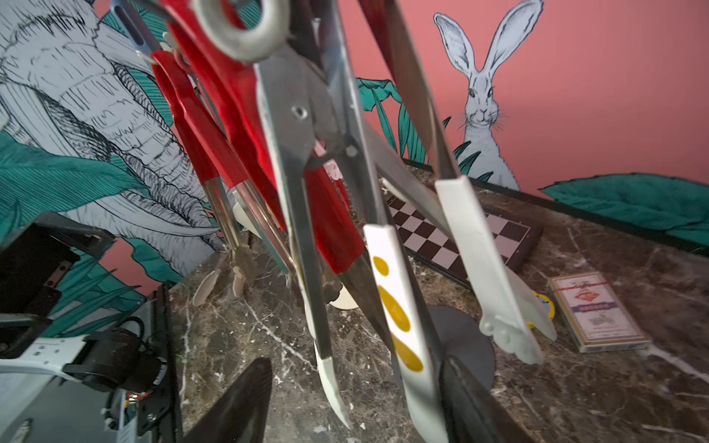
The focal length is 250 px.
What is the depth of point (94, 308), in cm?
69.0
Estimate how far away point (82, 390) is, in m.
0.598
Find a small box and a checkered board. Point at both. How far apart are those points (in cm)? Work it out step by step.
Small box: pixel (599, 320), depth ≈ 30.1 cm
Checkered board: pixel (515, 233), depth ≈ 40.2 cm
Difference across the image ≈ 10.3 cm
Depth difference = 40.2 − 30.1 = 10.1 cm
Straight-line distance = √(difference across the image² + depth difference²) = √(10.3² + 10.1²) = 14.4 cm
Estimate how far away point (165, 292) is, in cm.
73.7
